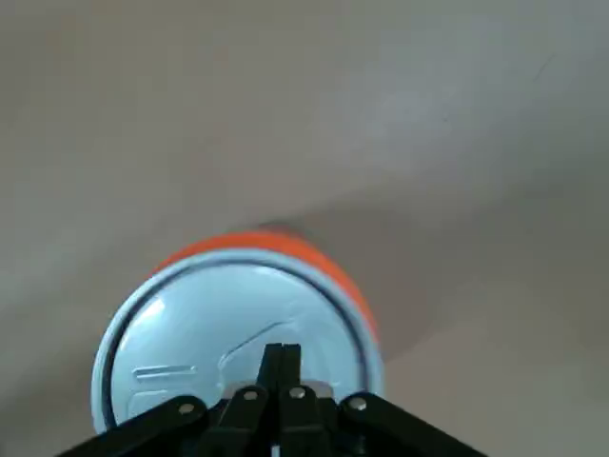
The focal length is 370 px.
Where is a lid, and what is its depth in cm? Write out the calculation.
Position in the image: (191, 332)
Endpoints: (100, 348), (353, 314)
Size in pixels = √((353 - 100)² + (348 - 314)²) = 255 px
Actual size ≈ 14.4 cm
Distance = focal length × actual size / size in pixels = 370 × 14.4 / 255 = 20.9 cm
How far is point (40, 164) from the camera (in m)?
0.399
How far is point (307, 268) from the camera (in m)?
0.217
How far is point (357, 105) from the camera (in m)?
0.414
